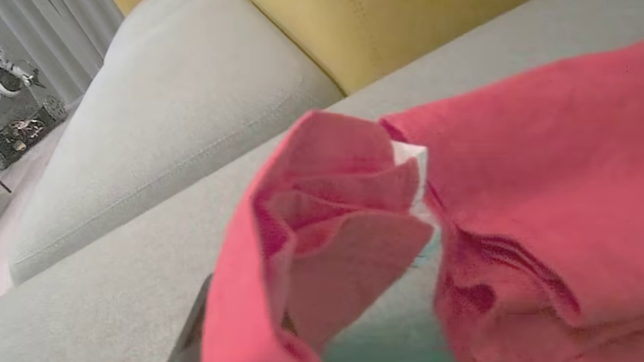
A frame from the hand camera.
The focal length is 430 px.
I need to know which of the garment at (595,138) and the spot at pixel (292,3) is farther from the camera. spot at pixel (292,3)
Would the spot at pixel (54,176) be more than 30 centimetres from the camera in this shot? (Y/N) Y
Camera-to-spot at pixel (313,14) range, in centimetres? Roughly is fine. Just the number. 57
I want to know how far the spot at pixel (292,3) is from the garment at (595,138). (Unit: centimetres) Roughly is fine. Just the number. 54
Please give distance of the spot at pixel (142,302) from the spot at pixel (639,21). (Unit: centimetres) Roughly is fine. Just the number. 36
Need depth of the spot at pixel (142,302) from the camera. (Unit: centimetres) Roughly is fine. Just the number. 26
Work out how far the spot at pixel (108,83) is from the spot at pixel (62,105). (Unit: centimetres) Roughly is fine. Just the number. 250
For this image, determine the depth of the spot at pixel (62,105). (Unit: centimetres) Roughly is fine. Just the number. 304
